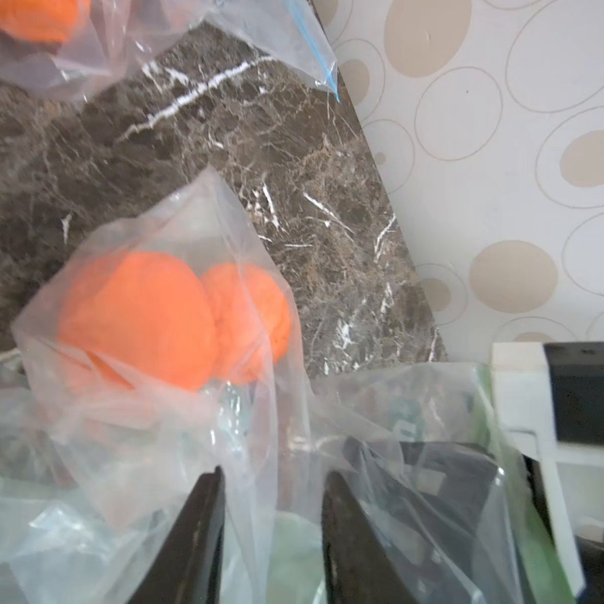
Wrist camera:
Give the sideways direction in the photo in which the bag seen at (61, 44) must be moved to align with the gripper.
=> right
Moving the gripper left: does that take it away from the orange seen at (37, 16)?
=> No.
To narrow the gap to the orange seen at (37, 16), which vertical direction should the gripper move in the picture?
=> up
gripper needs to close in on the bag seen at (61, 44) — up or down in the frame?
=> up
